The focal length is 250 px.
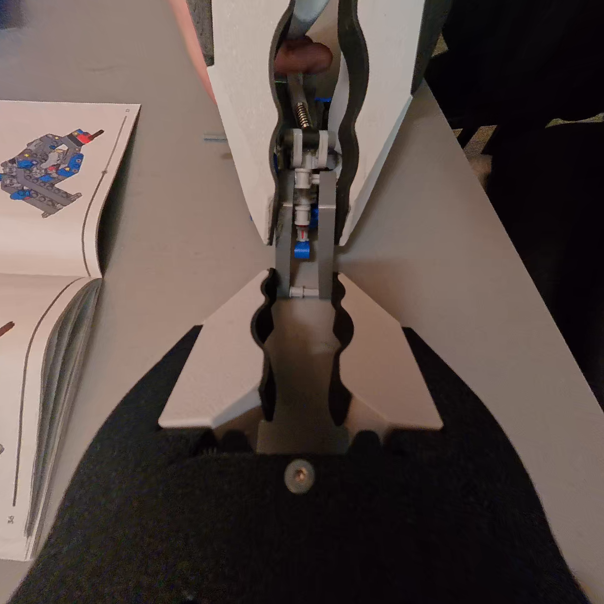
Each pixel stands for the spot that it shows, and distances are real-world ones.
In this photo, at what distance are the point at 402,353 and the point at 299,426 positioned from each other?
7.8 cm

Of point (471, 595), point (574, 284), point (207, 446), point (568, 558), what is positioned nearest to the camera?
point (471, 595)

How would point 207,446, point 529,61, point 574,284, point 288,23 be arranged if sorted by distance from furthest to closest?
point 529,61 > point 574,284 > point 288,23 > point 207,446

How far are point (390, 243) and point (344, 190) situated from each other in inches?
2.48

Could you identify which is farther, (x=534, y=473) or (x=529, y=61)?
(x=529, y=61)

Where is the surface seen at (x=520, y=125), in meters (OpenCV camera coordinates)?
(0.208, -0.167, 0.241)

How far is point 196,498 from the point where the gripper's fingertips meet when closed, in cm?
11.9

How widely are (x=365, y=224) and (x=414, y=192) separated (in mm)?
43

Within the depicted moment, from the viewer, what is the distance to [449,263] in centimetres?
16.0

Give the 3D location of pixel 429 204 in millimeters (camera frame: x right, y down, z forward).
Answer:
(86, -65, 170)

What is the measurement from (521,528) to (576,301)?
0.601 feet

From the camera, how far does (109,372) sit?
13.9 cm

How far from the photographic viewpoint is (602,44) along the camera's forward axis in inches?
6.69

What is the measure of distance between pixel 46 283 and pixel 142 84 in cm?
16.1

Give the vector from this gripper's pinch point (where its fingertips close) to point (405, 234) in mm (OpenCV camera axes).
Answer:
(67, -29, 11)

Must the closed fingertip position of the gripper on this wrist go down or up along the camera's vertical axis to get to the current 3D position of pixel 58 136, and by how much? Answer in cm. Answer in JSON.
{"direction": "up", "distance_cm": 9.7}

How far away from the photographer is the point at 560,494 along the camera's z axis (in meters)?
0.129

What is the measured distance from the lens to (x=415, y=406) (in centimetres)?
6.8

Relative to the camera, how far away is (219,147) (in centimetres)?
17.7

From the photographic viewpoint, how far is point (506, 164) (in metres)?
0.225

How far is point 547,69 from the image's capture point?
0.191 metres

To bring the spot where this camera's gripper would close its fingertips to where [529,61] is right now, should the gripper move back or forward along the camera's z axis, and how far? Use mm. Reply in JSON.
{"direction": "forward", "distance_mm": 36}

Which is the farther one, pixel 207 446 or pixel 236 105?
pixel 236 105

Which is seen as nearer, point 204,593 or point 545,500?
point 204,593

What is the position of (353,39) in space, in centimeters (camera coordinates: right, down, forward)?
(1.9, -9.6, 9.2)

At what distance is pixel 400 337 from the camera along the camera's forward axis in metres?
0.090

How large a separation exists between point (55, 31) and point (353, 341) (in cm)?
32.9
